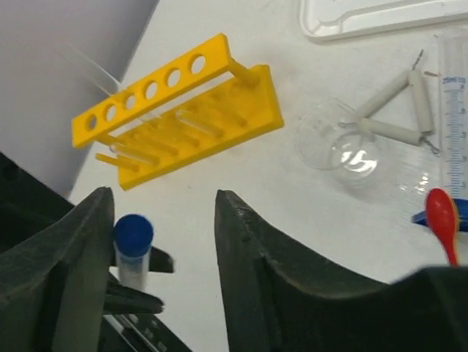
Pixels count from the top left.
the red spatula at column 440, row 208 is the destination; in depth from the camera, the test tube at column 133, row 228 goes farther
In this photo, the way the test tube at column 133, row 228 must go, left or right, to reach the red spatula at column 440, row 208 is right.
